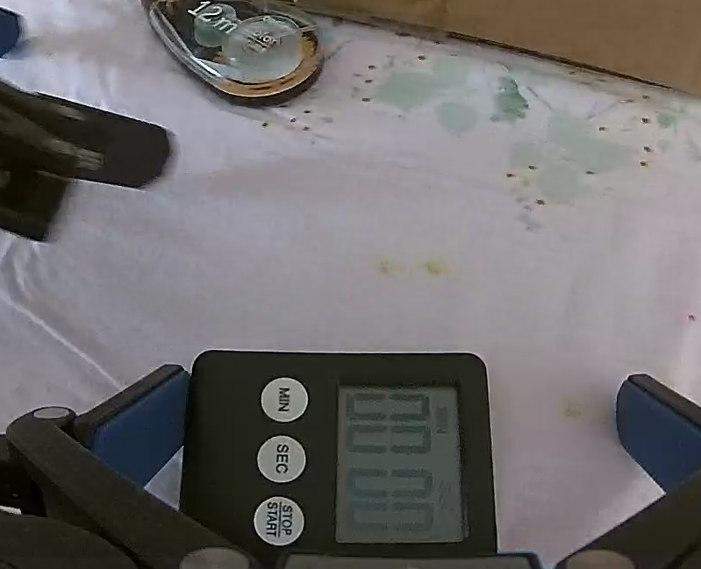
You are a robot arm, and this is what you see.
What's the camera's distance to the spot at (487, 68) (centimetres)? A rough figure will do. About 20 cm
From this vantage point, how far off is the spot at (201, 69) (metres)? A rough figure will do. About 0.20 m
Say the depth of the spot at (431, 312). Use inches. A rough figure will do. About 6 in
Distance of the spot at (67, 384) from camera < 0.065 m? No
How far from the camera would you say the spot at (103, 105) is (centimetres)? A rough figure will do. About 20 cm
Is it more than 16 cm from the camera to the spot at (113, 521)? No
